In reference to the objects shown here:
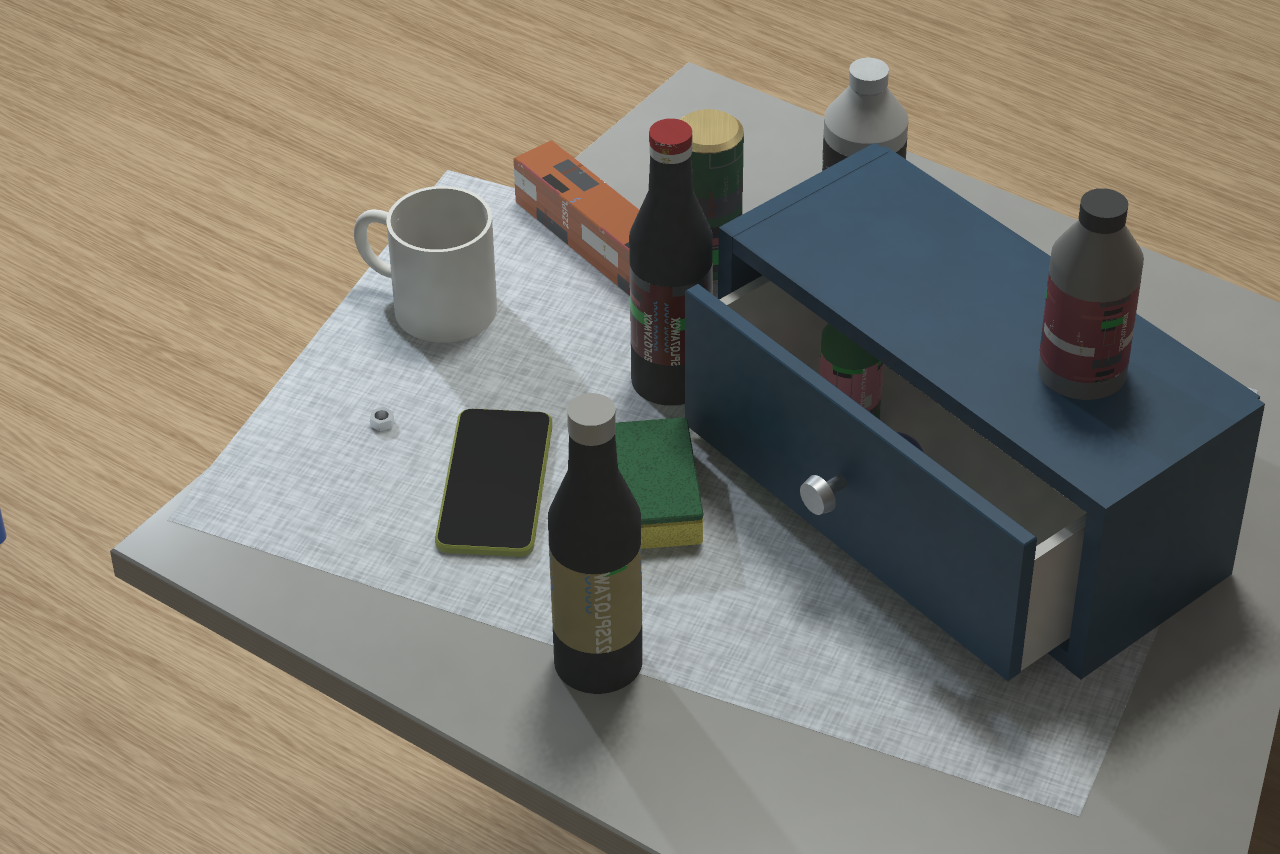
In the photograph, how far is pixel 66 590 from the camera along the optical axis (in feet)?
9.434

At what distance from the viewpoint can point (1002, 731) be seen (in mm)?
1847

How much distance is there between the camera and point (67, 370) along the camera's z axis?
312.4cm

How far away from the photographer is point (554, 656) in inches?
74.18

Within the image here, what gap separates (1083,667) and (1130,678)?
0.114 ft

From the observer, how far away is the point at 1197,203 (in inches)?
130.84

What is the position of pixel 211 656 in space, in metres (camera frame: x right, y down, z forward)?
(-0.429, 0.230, 2.807)

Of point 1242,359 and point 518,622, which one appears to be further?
point 1242,359

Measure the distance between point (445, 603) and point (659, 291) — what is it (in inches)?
10.79

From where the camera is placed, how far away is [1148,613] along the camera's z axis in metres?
1.894

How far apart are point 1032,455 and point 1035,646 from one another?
0.456 ft

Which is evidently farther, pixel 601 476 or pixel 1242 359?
pixel 1242 359

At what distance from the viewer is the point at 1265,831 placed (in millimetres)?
1398

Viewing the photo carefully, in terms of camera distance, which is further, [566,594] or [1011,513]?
[1011,513]

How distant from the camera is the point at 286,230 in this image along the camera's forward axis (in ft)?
10.832

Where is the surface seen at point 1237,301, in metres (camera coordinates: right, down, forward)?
(0.461, -0.097, 2.164)

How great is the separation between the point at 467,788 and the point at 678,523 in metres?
0.796

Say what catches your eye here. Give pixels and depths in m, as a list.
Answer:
- nut [381,415]: 2.072 m
